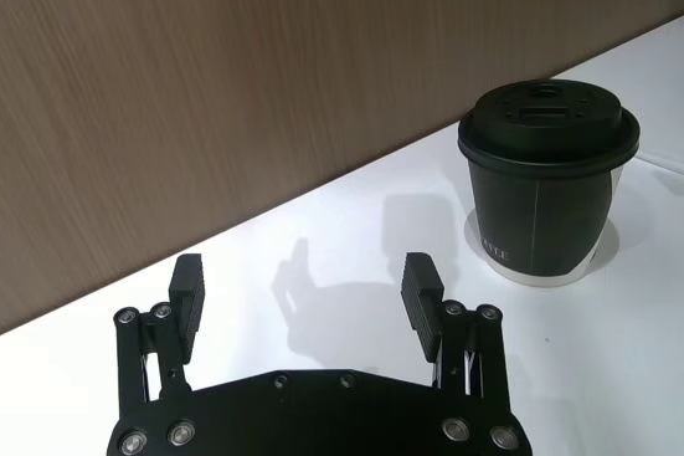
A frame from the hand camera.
What depth would a depth sensor at the camera report for the cup?
A. 24 centimetres B. 50 centimetres
Answer:
A
Confirm or deny: the cup is wider than 5 centimetres.
A. Yes B. No
Answer:
A
